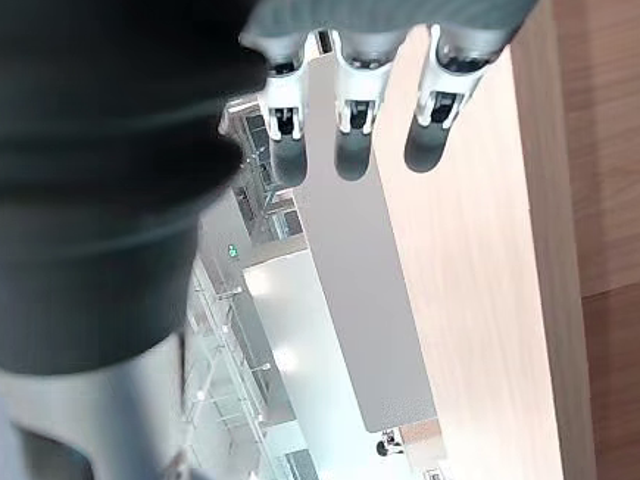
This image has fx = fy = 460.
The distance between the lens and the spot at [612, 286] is five hundred twenty-two millimetres.
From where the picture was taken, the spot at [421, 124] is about one hundred seventy millimetres away.
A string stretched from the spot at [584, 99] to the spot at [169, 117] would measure five hundred four millimetres.
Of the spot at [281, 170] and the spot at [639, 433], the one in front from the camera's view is the spot at [281, 170].
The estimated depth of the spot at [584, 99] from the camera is four hundred seventy-six millimetres.
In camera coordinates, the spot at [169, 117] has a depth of fifty-six millimetres.
